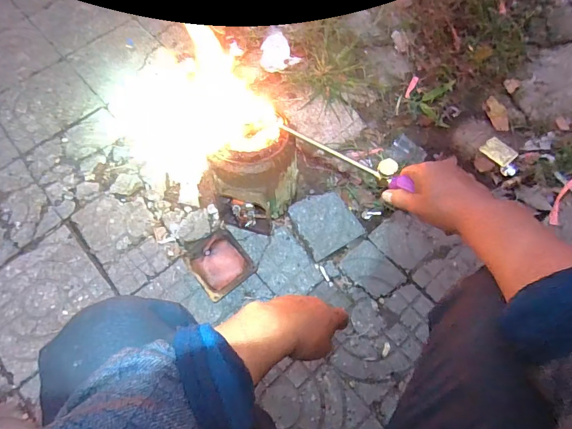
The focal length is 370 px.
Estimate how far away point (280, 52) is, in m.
1.05
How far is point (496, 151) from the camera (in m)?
0.95
